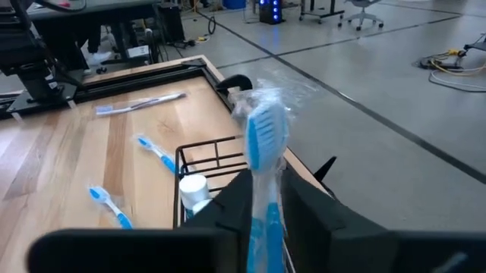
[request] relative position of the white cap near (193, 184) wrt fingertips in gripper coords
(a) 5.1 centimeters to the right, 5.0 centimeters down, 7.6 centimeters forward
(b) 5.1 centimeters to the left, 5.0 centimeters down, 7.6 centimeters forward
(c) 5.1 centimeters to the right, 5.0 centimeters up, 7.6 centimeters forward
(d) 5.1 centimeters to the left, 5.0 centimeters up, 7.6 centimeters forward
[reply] b
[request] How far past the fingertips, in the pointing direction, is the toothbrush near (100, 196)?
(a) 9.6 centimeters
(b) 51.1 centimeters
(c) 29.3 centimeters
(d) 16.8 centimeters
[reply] d
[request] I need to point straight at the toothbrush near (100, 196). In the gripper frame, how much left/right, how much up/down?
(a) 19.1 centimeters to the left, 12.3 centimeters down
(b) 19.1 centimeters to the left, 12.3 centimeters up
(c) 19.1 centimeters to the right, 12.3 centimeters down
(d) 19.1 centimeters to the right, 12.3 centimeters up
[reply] a
